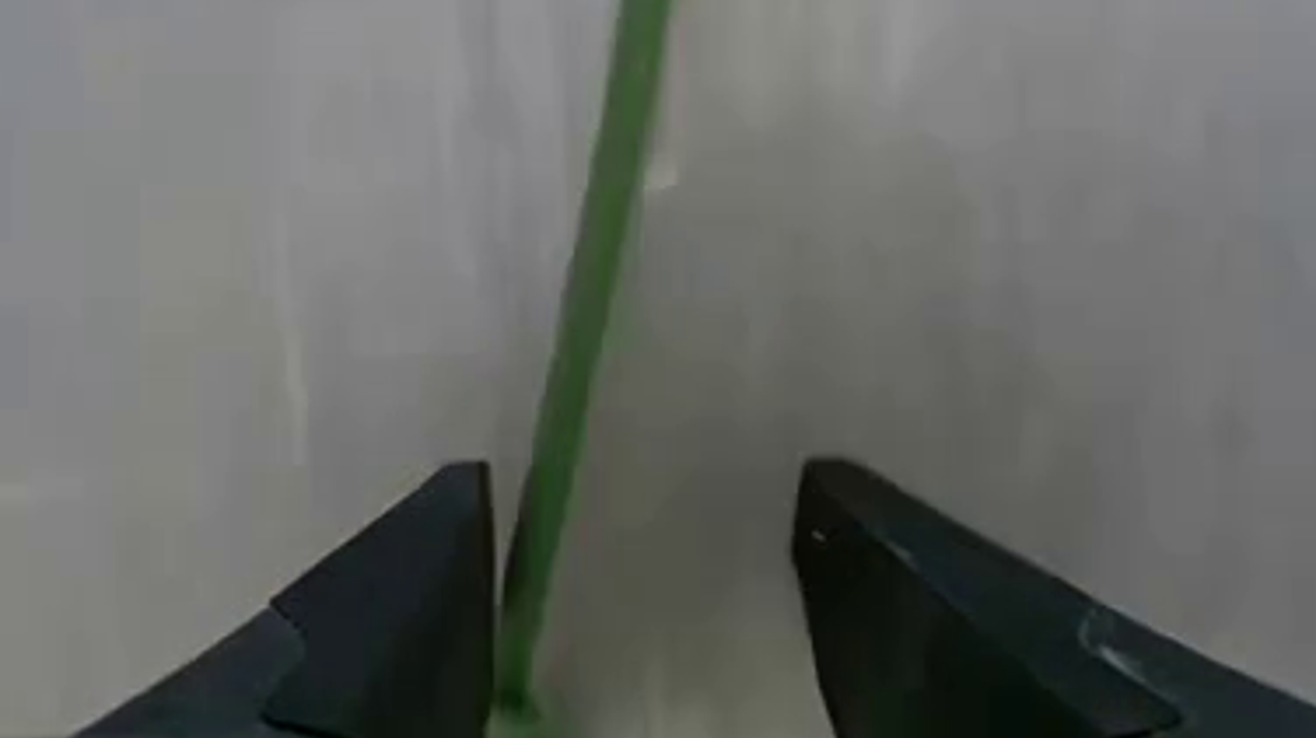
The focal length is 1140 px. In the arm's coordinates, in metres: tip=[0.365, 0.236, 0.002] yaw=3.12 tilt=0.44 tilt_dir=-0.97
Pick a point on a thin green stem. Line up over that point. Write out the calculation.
Thin green stem: pixel (621, 103)
Where the gripper would land: (648, 519)
Gap right in the image ≈ -0.001 m
Gap up in the image ≈ 0.039 m
Image right, in the arm's axes = (cos(yaw), sin(yaw)) = (cos(3.12), sin(3.12)) = (-1.000, 0.022)
Image up, in the arm's axes = (-sin(yaw), cos(yaw)) = (-0.022, -1.000)
Move = gap right × image right + gap up × image up = -0.001 × (-1.000, 0.022) + 0.039 × (-0.022, -1.000) = (0.000, -0.039) m
Goal = tip + move = (0.365, 0.236) + (0.000, -0.039) = (0.365, 0.197) m
Distance to move = √(0.000² + (-0.039)²) = 0.039 m
Lined up to begin with (within 0.02 m)? 0.039 ≥ 0.02, so no
